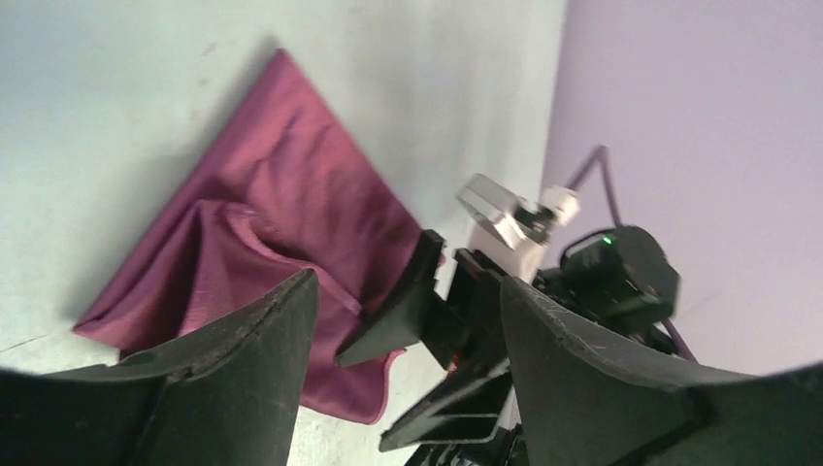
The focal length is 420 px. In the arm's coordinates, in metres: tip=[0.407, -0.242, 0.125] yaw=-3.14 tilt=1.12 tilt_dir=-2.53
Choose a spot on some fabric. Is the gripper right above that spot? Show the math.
Fabric: pixel (283, 206)
Spot straight below the gripper: (221, 235)
Gap right in the image: about 0.045 m
Gap up in the image: about 0.002 m
Image right, in the arm's axes = (cos(yaw), sin(yaw)) = (cos(-3.14), sin(-3.14)) = (-1.000, -0.002)
Image up, in the arm's axes = (-sin(yaw), cos(yaw)) = (0.002, -1.000)
Move = gap right * image right + gap up * image up = 0.045 * (-1.000, -0.002) + 0.002 * (0.002, -1.000) = (-0.045, -0.002) m
New position = tip + move = (0.407, -0.242) + (-0.045, -0.002) = (0.362, -0.244) m
Distance to move = sqrt((-0.045)^2 + (-0.002)^2) = 0.045 m
Lined up (within 0.02 m)? 0.045 >= 0.02, so no
